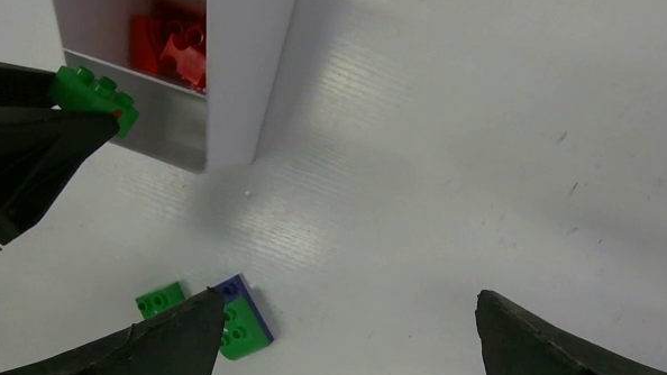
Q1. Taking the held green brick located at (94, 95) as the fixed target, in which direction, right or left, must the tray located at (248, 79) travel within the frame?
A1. left

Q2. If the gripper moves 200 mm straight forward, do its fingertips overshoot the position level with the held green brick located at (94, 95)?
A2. yes

